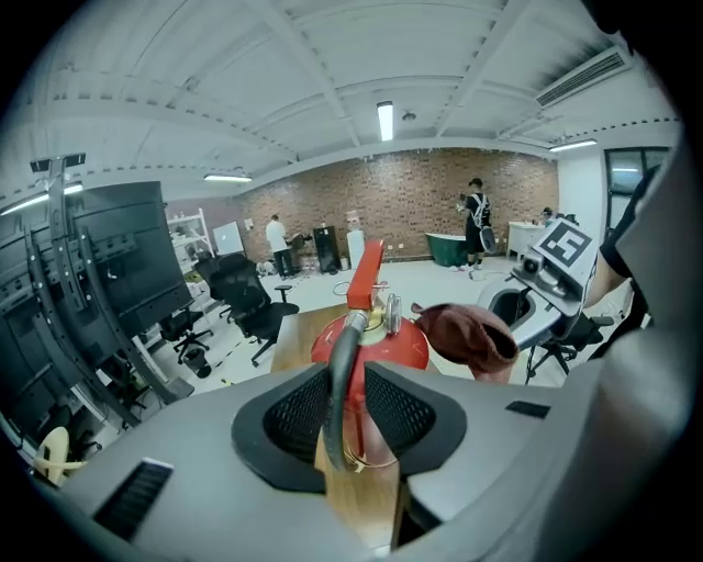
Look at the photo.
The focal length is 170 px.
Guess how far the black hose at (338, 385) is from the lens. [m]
0.106 meters
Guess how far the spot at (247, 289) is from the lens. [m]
1.588 meters
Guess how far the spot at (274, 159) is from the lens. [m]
3.308 meters
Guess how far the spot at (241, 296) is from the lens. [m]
1.518 meters
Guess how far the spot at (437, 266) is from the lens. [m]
3.267 meters
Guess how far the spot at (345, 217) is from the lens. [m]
3.727 meters
